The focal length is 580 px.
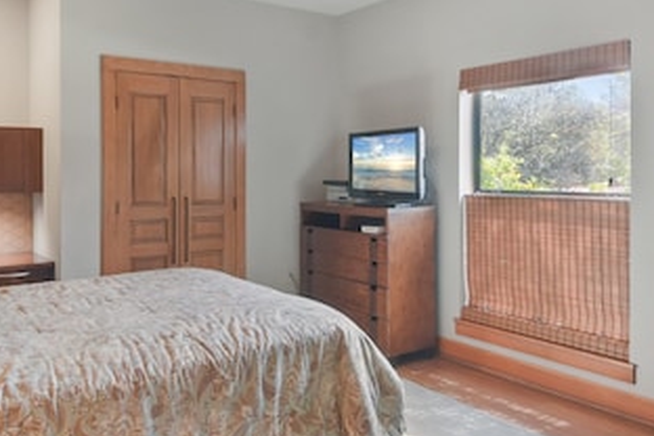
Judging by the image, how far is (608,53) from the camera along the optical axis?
10.6ft

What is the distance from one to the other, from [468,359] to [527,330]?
56 centimetres

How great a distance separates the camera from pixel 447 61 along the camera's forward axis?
421 centimetres

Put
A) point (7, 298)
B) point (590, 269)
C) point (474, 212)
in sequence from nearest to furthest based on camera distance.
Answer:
point (7, 298)
point (590, 269)
point (474, 212)

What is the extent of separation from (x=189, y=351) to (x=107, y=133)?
8.22 ft

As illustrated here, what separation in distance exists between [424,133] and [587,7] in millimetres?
1434

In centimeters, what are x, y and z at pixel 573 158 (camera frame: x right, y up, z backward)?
(154, 39, -364)

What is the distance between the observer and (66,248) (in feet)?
12.8

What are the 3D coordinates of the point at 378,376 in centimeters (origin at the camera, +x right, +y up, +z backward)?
(20, -62, -237)

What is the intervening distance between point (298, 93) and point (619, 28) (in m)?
2.58

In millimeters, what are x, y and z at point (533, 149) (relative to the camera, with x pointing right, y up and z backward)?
(1370, 465, -3865)

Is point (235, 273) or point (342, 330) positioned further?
point (235, 273)

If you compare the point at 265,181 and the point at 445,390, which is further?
the point at 265,181

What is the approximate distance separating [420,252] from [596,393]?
142 cm

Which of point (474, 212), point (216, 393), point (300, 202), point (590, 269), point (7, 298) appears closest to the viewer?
point (216, 393)

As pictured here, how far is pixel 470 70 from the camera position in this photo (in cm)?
403

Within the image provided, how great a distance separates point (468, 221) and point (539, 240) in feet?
1.90

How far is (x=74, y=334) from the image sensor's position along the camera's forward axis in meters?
2.07

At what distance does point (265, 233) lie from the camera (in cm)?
483

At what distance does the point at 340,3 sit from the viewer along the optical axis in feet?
15.6

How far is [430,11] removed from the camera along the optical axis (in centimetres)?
431

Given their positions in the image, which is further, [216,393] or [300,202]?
[300,202]

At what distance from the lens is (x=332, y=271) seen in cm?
462
